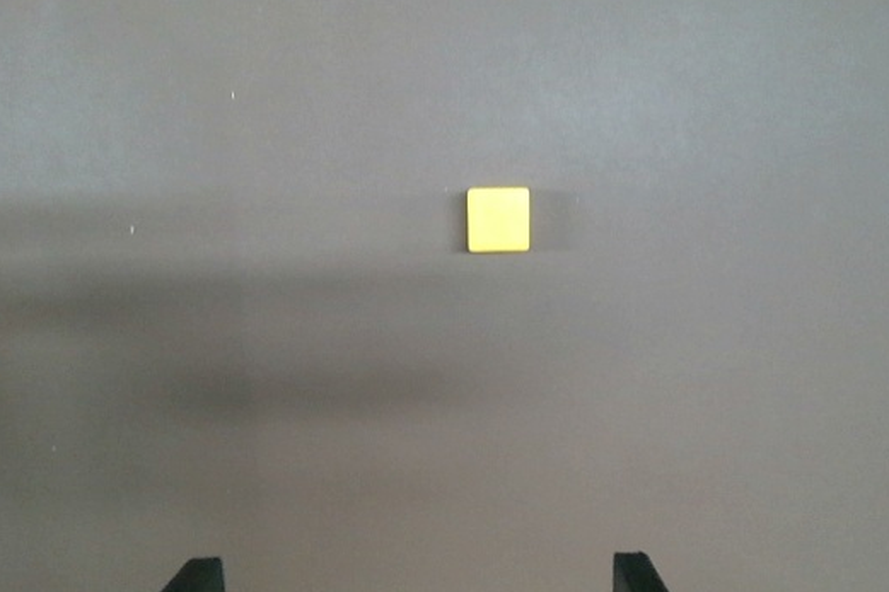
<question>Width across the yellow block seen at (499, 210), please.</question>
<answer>It's about 5.0 cm across.</answer>
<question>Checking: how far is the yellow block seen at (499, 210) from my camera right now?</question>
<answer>About 54.0 cm from the camera.</answer>
